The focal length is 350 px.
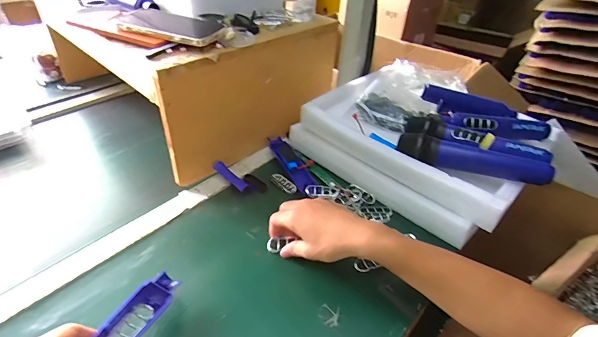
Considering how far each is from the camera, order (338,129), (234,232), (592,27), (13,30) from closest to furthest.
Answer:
(234,232) → (338,129) → (13,30) → (592,27)

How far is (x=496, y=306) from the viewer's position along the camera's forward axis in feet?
1.224

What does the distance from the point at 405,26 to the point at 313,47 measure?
65.12 inches

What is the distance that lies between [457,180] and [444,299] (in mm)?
161

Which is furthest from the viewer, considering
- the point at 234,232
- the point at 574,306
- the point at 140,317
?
the point at 574,306

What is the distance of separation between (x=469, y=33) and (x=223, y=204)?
2403mm

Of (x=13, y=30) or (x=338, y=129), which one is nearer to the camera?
(x=338, y=129)

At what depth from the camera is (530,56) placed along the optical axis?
1.519 m

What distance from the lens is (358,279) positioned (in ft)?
1.506

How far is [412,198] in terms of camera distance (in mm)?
535

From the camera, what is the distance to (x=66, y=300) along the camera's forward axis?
41.8 centimetres

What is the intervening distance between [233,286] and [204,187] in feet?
0.654

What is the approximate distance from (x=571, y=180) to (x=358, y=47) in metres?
0.887

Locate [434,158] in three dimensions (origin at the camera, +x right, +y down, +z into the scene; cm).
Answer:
(20.0, -1.4, 52.3)

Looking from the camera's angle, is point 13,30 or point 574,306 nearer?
point 574,306

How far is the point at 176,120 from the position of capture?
510 mm

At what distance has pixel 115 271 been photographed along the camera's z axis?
17.86 inches

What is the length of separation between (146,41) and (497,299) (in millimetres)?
556

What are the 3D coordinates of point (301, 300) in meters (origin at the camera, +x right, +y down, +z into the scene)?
(0.002, 0.162, 0.433)

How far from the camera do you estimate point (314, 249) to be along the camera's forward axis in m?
0.427

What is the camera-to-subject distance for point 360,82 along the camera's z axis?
0.722m

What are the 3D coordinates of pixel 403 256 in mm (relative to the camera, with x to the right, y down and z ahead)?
(115, 97, 393)

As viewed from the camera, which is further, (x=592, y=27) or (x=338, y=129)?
(x=592, y=27)
